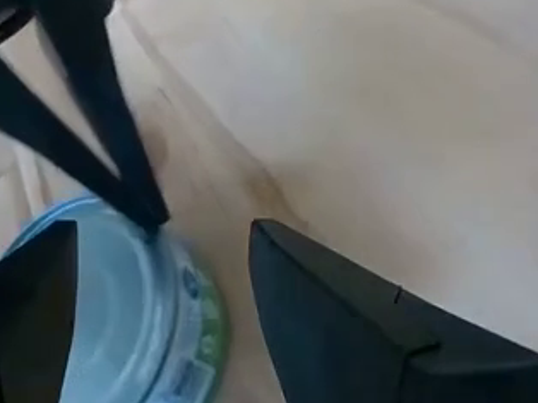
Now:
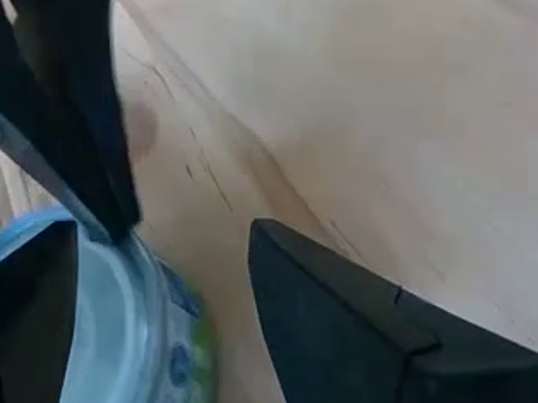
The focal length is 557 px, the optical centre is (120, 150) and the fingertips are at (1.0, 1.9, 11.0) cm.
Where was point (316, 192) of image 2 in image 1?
[309, 205]
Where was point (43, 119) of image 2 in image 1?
[60, 142]
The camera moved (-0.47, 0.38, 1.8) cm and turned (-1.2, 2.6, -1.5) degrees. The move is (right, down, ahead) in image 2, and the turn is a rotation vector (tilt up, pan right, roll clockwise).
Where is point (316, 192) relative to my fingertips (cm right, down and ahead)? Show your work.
Match in image 1: (309, 205)
Lens distortion: small
Without the rotation = (309, 205) rotated by (1.2, -2.6, 1.5) degrees = (280, 197)
Disparity in x = 280 − 316 = -36 px
Pixels from centre = 280 − 120 = 160 px
Depth = (focal length × move right − pixels from centre × move ahead) / disparity = (557 × (-0.47) − 160 × 1.8) / (-36) = (-261.79 − 288) / (-36) = -549.79 / (-36) = 15.3 cm
Right of the camera = (x − centre x) × depth / focal length = (316 − 120) × 15.3 / 557 = 5.4 cm
Down from the camera = (y − centre y) × depth / focal length = (192 − 150) × 15.3 / 557 = 1.2 cm
Offset = (right, down, depth) − fingertips = (5.4, 1.2, 15.3) − (1.0, 1.9, 11.0) = (4.4, -0.7, 4.3) cm
Would the fingertips close on that exact spot? no
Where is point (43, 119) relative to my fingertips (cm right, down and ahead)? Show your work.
Match in image 1: (60, 142)
Lens distortion: small
Without the rotation = (60, 142) rotated by (1.2, -2.6, 1.5) degrees = (35, 128)
Disparity in y = 128 − 119 = 9 px, too small to triangulate
Estimated depth ≈ 13.9 cm
Right of the camera = (x − centre x) × depth / focal length = (43 − 120) × 13.9 / 557 = -1.9 cm
Down from the camera = (y − centre y) × depth / focal length = (119 − 150) × 13.9 / 557 = -0.8 cm
Offset = (right, down, depth) − fingertips = (-1.9, -0.8, 13.9) − (1.0, 1.9, 11.0) = (-2.9, -2.7, 2.9) cm
Would the fingertips close on that exact spot? no
